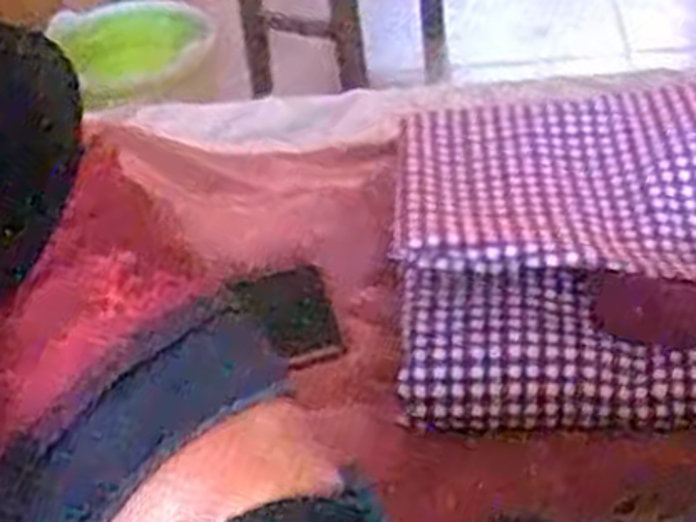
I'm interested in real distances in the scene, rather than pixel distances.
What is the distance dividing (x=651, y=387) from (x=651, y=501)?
0.204ft

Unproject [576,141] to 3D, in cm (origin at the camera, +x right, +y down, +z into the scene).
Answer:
(14.0, -7.3, 75.9)

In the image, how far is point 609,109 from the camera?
2.540 ft

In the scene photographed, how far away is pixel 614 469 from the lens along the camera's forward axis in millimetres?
639

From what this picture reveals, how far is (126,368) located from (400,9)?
6.979 ft

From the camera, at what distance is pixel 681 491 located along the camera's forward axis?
0.621 meters

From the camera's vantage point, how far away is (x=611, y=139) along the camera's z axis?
0.756m

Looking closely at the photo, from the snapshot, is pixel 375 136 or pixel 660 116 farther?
pixel 375 136

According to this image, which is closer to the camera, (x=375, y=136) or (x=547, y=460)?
(x=547, y=460)

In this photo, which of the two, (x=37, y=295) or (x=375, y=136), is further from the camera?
(x=375, y=136)

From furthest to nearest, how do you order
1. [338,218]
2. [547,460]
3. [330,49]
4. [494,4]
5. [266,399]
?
1. [494,4]
2. [330,49]
3. [338,218]
4. [547,460]
5. [266,399]

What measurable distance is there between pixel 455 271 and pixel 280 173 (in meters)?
0.258

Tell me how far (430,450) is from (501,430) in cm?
3.9

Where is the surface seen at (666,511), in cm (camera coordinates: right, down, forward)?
(16.0, 12.6, 61.9)

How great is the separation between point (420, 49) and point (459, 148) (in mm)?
1699

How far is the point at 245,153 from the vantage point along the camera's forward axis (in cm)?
93.2

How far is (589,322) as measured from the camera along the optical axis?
2.199 ft

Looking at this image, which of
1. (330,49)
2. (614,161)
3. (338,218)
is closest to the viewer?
(614,161)

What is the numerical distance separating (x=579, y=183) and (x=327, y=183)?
0.702ft

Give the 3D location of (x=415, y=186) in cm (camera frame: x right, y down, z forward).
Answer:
(3.9, -4.3, 72.5)

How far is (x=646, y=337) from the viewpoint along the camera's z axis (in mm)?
663

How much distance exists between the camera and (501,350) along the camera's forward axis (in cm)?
68.0

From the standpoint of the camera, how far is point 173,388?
31.3cm
